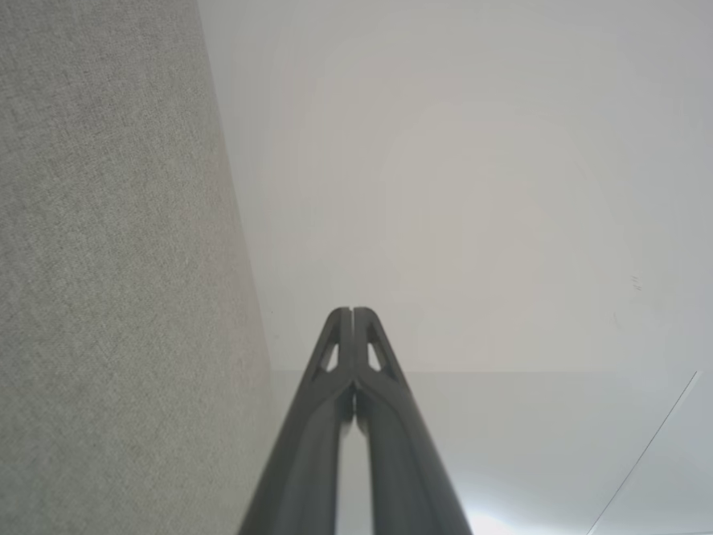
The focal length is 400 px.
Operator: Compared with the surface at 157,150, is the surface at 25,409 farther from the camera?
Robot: no
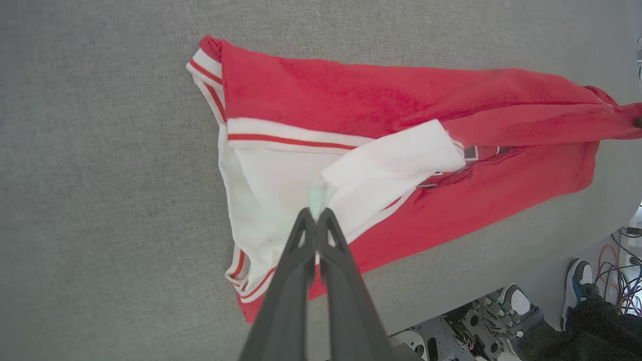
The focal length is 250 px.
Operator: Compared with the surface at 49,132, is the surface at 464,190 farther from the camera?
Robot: yes
